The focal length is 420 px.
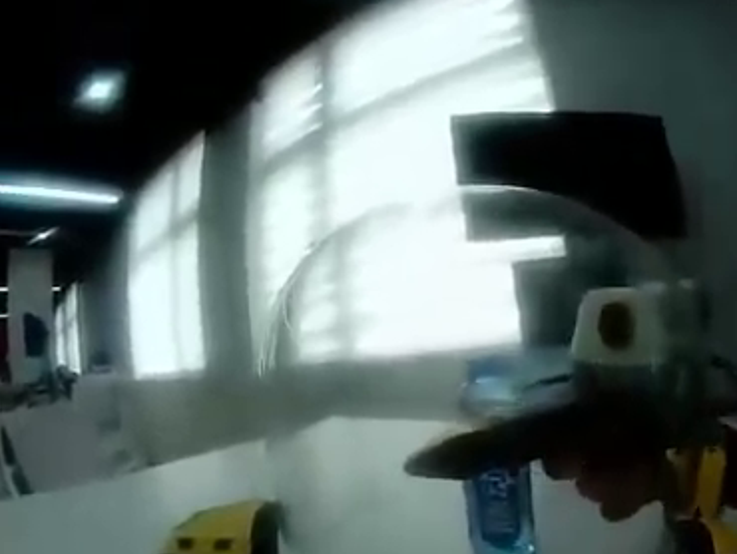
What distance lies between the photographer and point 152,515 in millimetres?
580

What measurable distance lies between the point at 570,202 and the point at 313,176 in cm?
146.7

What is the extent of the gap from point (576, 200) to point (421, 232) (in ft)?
2.59

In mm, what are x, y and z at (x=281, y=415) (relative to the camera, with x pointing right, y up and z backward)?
(-497, -720, -2170)

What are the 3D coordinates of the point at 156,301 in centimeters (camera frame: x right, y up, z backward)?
(-186.5, -14.5, -332.1)

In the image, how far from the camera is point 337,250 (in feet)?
6.57

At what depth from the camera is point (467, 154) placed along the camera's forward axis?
1.04 m

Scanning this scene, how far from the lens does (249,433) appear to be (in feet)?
7.67

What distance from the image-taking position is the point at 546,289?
3.385 feet

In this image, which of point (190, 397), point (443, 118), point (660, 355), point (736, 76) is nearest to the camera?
point (660, 355)

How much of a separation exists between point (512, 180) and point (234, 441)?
7.420 feet

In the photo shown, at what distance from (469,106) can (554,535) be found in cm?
162.9

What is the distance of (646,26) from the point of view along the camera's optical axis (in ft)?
3.71

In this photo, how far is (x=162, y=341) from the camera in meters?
3.20

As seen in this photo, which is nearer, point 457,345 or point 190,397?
point 457,345

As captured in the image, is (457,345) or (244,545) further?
(457,345)

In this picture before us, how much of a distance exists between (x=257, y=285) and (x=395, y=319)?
0.98 meters

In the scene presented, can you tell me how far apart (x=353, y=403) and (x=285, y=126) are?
1617 millimetres

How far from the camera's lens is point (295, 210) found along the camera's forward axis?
222.6 cm

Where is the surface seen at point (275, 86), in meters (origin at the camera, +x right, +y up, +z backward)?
(-0.671, 1.239, -2.538)

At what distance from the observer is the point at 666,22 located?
1.07m

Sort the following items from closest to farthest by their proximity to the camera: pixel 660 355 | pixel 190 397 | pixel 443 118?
pixel 660 355, pixel 443 118, pixel 190 397

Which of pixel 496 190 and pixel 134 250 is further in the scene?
pixel 134 250
